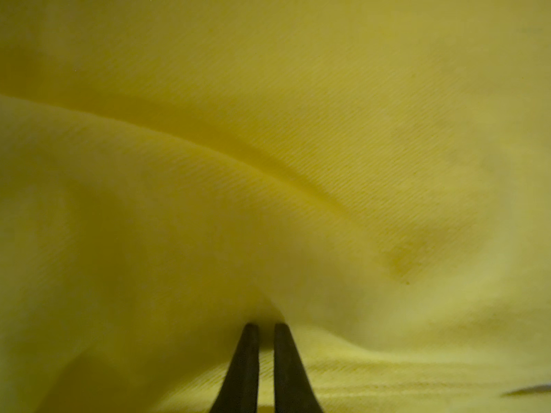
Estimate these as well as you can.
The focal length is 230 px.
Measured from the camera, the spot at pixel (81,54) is 65 millimetres away.
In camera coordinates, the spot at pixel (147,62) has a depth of 68 millimetres.
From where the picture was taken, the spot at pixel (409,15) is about 74 millimetres away.
